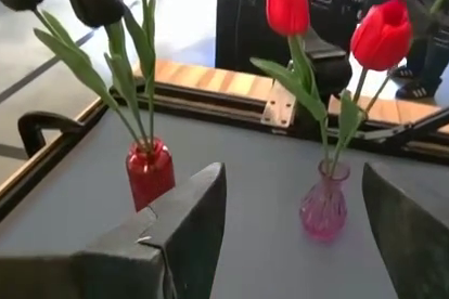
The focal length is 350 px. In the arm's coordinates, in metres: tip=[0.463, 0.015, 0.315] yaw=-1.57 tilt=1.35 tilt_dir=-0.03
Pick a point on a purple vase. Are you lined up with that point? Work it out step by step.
Purple vase: pixel (322, 206)
Spot straight below the gripper: below the image
Error right in the image ≈ 0.084 m
Error up in the image ≈ 0.216 m
Image right, in the arm's axes = (cos(yaw), sin(yaw)) = (cos(-1.57), sin(-1.57)) = (0.001, -1.000)
Image up, in the arm's axes = (-sin(yaw), cos(yaw)) = (1.000, 0.001)
Move = error right × image right + error up × image up = 0.084 × (0.001, -1.000) + 0.216 × (1.000, 0.001) = (0.216, -0.084) m
New position = tip + move = (0.463, 0.015) + (0.216, -0.084) = (0.679, -0.069) m
Distance to move = √(0.216² + (-0.084)²) = 0.232 m
Lined up (within 0.02 m)? 0.232 ≥ 0.02, so no
